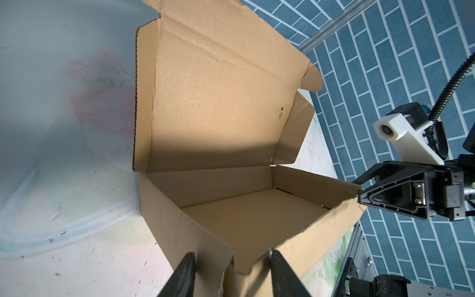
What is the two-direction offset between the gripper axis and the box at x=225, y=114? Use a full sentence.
It's 0.4 in to the left and 1.5 in up in the gripper's frame.
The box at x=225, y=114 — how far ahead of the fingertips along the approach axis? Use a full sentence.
Projected onto the approach axis, the distance from the fingertips to the box at x=225, y=114 comes to 6.0 in.
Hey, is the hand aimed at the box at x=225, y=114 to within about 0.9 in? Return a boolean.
false
